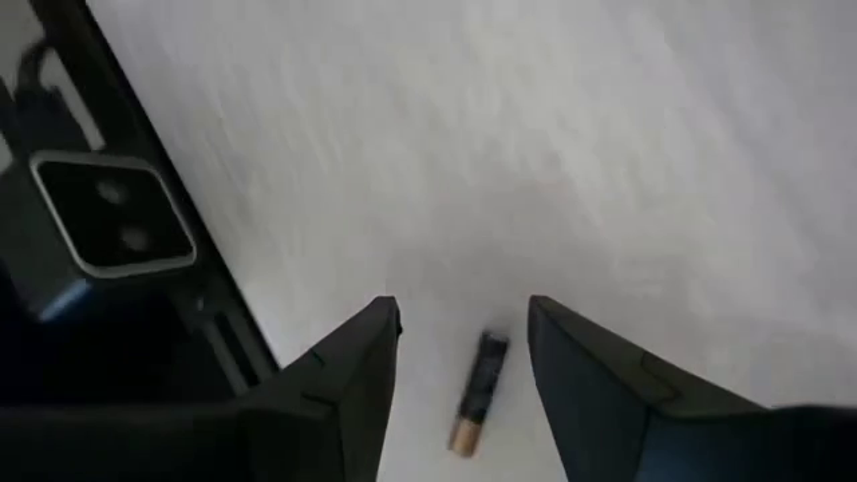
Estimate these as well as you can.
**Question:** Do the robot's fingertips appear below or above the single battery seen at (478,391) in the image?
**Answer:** The robot's fingertips appear above the single battery seen at (478,391) in the image.

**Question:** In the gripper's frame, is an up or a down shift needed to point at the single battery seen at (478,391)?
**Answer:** In the gripper frame, pointing straight at the single battery seen at (478,391) requires the gripper to move down.

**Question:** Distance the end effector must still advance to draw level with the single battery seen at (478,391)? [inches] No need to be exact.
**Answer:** Moving straight along its axis, the tool tip reaches the level of the single battery seen at (478,391) after 1 in.

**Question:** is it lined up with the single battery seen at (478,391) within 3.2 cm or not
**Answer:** No

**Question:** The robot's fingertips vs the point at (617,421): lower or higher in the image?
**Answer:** The robot's fingertips are higher in the image.

